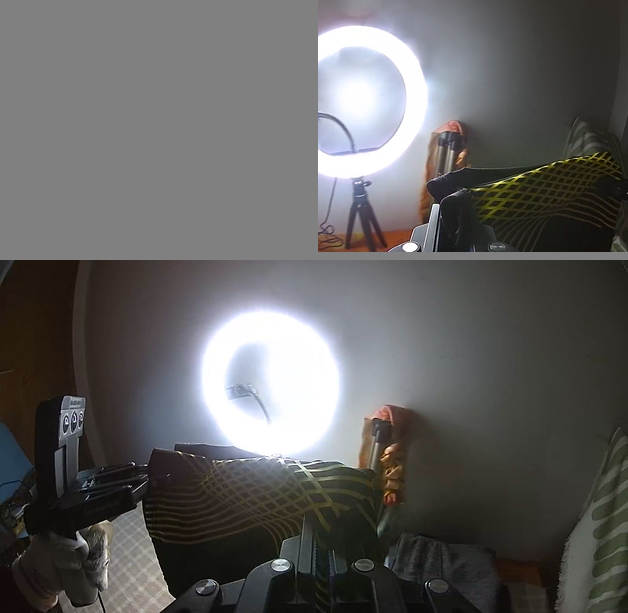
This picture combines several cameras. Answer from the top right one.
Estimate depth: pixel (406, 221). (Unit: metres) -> 0.451m
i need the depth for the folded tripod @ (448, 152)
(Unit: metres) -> 0.421m
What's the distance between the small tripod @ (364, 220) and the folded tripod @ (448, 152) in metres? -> 0.233m
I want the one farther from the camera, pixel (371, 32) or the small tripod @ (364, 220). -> The small tripod @ (364, 220)
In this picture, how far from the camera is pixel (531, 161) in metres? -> 0.661m
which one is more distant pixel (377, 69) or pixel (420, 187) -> Pixel (420, 187)
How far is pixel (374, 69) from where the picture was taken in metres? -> 0.299m
